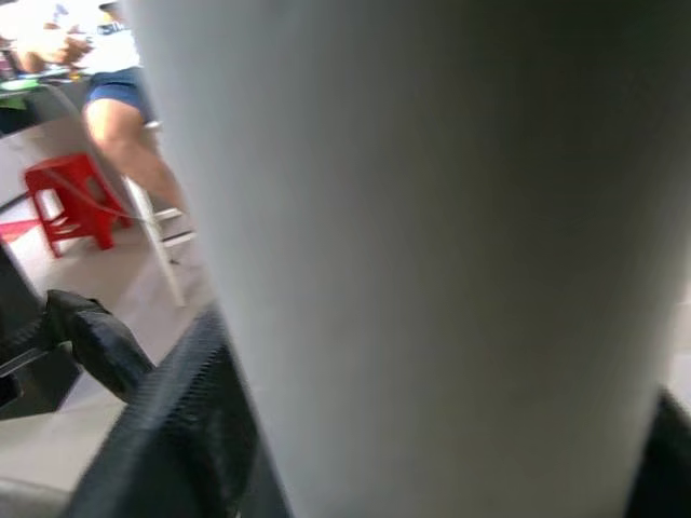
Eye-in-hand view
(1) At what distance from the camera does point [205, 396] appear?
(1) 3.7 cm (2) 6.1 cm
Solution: (2) 6.1 cm
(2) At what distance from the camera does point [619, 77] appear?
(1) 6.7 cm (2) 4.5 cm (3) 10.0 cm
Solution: (2) 4.5 cm
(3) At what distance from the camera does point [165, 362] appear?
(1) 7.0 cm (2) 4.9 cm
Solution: (1) 7.0 cm
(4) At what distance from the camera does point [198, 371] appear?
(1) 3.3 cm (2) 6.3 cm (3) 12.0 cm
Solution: (2) 6.3 cm
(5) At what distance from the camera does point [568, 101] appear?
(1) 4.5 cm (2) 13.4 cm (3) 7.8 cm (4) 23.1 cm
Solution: (1) 4.5 cm
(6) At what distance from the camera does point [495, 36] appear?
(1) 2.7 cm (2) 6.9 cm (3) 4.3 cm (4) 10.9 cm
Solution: (3) 4.3 cm
